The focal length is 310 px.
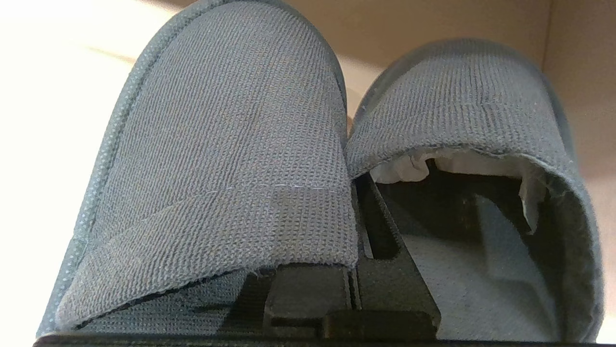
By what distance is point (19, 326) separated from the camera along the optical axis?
0.36 metres

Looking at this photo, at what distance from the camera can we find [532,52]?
385 mm

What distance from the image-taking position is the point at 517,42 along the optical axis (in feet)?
1.28

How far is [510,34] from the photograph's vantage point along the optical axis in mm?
392
